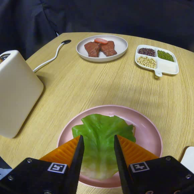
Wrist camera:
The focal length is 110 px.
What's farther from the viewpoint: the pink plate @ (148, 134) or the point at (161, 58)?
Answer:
the point at (161, 58)
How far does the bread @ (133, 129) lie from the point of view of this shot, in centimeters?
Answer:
roughly 19.9 cm
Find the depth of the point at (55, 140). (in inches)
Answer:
roughly 8.9 in
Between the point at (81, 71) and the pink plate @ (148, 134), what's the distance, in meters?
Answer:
roughly 0.287 m
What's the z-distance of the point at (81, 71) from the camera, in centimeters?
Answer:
roughly 34.9 cm
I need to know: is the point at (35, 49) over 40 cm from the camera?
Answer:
yep
